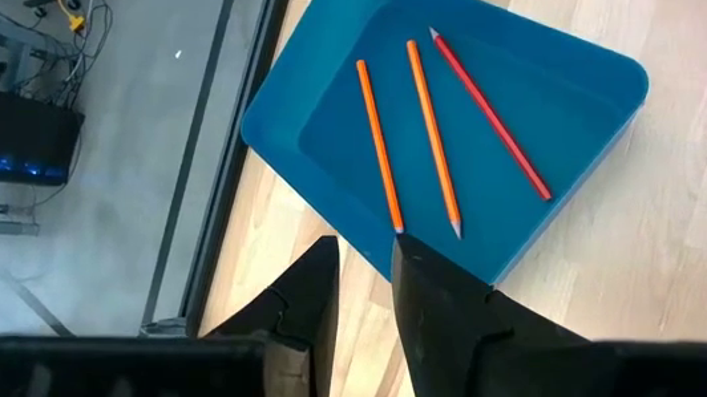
How far must I translate sideways so my jaws align with the blue tray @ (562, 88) (centimetres)? Right by 16.1 centimetres.
How far is the red pencil @ (441, 44) from my fingertips (centimetres)? 29.9 centimetres.
Along the gripper's axis, how far is the orange-red pencil @ (362, 64) ahead of the jaws (centimetres)? 32.3 centimetres.
Report the blue tray's offset above or below the gripper's aim line in the gripper's frame. Answer in centimetres. Up by 1.7 centimetres.
I need to point straight at the orange-red pencil @ (362, 64). How much left/right, how much up/down (centimetres)? Right by 2.8 centimetres / up by 2.4 centimetres.
how far forward must the claw go to be level with the blue tray
Answer in centimetres. 21.3 centimetres.
